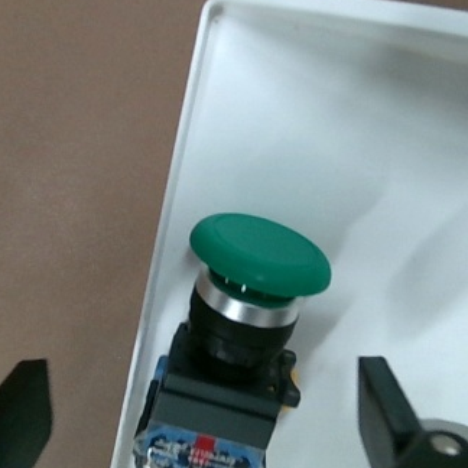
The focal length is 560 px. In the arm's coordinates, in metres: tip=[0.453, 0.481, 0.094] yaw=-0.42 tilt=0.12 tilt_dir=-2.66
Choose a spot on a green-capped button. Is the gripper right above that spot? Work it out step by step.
Green-capped button: pixel (233, 360)
Going straight down, the gripper lands at: (203, 371)
Error right in the picture ≈ 0.009 m
Error up in the picture ≈ 0.009 m
Picture right, in the arm's axes = (cos(yaw), sin(yaw)) = (cos(-0.42), sin(-0.42)) = (0.913, -0.408)
Picture up, in the arm's axes = (-sin(yaw), cos(yaw)) = (0.408, 0.913)
Move = error right × picture right + error up × picture up = 0.009 × (0.913, -0.408) + 0.009 × (0.408, 0.913) = (0.012, 0.005) m
Target = tip + move = (0.453, 0.481) + (0.012, 0.005) = (0.465, 0.486) m
Length of the move = √(0.012² + 0.005²) = 0.013 m
Lined up (within 0.02 m)? 0.013 < 0.02, so yes
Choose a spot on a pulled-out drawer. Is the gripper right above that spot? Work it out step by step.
Pulled-out drawer: pixel (467, 195)
Going straight down, the gripper lands at: (203, 371)
Error right in the picture ≈ 0.086 m
Error up in the picture ≈ 0.043 m
Picture right, in the arm's axes = (cos(yaw), sin(yaw)) = (cos(-0.42), sin(-0.42)) = (0.913, -0.408)
Picture up, in the arm's axes = (-sin(yaw), cos(yaw)) = (0.408, 0.913)
Move = error right × picture right + error up × picture up = 0.086 × (0.913, -0.408) + 0.043 × (0.408, 0.913) = (0.096, 0.004) m
Target = tip + move = (0.453, 0.481) + (0.096, 0.004) = (0.549, 0.485) m
Length of the move = √(0.096² + 0.004²) = 0.096 m
Lined up (within 0.02 m)? 0.096 ≥ 0.02, so no
